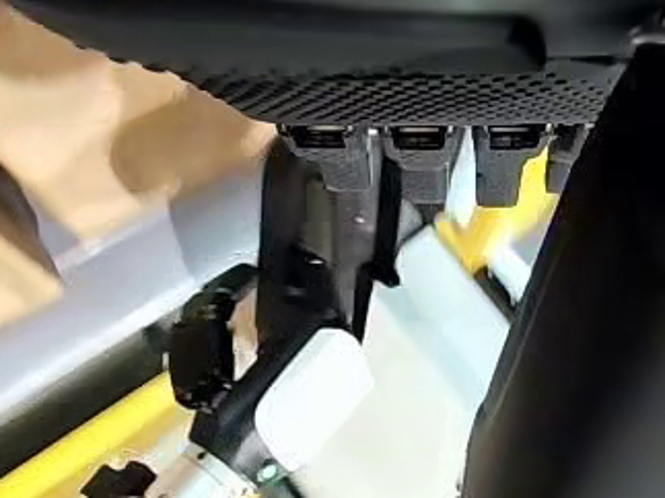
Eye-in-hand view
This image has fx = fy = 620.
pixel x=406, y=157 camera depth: 0.15 m
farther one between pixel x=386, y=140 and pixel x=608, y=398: pixel x=386, y=140
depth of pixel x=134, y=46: 0.07 m
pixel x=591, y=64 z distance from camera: 0.06 m
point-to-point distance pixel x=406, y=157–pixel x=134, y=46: 0.09 m
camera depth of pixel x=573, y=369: 0.06 m
